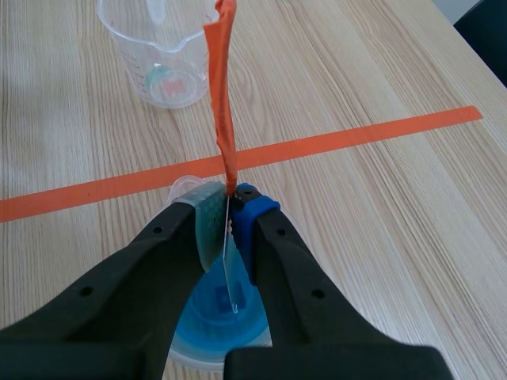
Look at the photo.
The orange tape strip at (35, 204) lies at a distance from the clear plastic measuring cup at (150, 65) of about 149 mm.
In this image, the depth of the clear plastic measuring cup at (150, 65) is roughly 246 mm.
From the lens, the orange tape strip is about 253 mm away.
